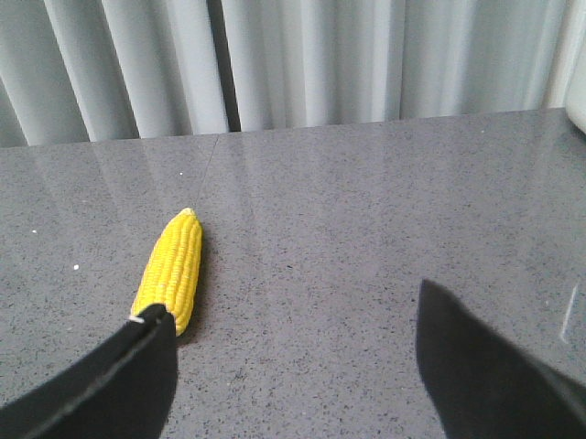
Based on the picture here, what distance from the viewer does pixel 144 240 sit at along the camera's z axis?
0.521 metres

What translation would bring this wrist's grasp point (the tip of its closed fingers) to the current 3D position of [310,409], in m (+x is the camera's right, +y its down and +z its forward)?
(0.012, 0.114, 0.214)

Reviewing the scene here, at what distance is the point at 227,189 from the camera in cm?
60.8

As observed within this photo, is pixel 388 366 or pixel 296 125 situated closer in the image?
pixel 388 366

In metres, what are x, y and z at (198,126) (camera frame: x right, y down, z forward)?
(-0.158, -0.142, 0.778)

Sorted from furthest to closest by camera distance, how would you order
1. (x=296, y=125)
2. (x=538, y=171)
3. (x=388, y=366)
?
1. (x=296, y=125)
2. (x=538, y=171)
3. (x=388, y=366)

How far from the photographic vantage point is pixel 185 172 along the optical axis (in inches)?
25.87

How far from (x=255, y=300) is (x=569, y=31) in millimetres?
625

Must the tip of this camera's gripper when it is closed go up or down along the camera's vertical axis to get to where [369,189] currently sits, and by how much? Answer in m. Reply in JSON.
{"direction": "up", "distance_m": 0.057}

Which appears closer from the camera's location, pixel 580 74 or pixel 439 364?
pixel 439 364

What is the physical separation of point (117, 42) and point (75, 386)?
2.354 ft

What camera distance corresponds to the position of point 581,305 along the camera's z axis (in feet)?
1.282

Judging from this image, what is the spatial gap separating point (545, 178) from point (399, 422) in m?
0.395

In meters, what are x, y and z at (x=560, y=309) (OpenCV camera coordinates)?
(0.232, 0.086, 0.390)

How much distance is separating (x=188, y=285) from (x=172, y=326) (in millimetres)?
295

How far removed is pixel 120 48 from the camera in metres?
0.701

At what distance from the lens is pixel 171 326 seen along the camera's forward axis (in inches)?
4.39

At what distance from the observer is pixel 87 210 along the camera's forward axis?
588 mm

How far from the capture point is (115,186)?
638 mm

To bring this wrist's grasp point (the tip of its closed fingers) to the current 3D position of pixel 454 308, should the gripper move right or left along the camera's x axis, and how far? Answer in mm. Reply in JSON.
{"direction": "right", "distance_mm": 34}

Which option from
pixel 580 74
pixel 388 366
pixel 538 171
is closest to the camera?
pixel 388 366

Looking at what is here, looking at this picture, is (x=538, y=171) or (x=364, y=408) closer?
(x=364, y=408)

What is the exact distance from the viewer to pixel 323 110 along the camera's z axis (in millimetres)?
764

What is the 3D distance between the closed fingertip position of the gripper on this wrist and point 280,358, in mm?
269

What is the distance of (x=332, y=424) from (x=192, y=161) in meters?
0.466

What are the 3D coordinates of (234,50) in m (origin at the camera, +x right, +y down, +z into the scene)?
(-0.086, -0.247, 0.708)

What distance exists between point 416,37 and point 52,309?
621mm
